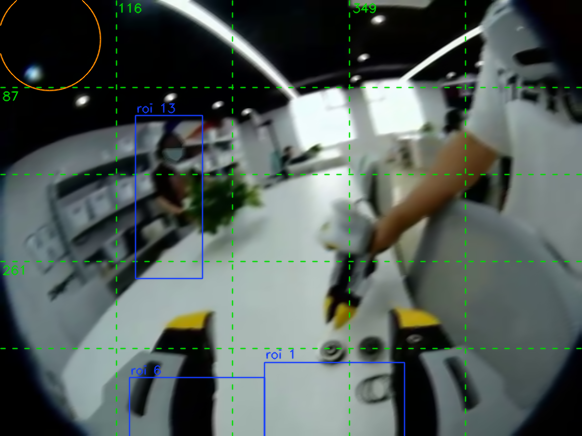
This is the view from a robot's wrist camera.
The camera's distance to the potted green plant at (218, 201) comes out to 75.7 centimeters.
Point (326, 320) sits 30.6 centimeters from the camera.
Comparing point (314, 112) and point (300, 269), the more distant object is point (314, 112).
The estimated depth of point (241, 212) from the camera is 83.9 centimeters.
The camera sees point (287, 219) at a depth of 90.6 centimeters.
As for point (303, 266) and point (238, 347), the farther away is point (303, 266).
